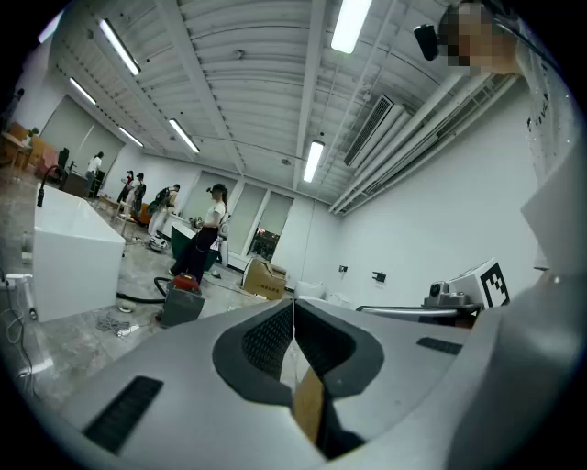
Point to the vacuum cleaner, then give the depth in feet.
(182,299), 2.7 feet
